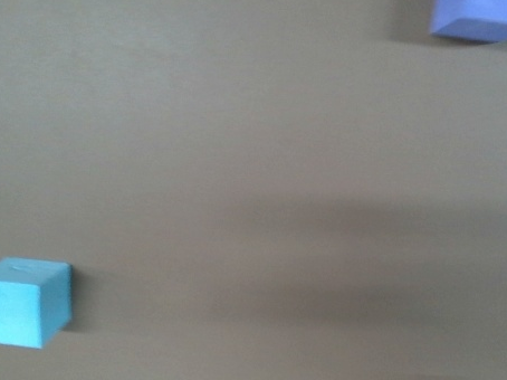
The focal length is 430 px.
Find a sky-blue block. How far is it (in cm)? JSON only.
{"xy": [18, 297], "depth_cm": 36.7}
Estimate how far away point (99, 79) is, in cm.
37.8
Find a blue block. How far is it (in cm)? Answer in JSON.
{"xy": [485, 5], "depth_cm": 30.8}
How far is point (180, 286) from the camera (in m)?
0.427
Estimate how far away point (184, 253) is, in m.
0.418
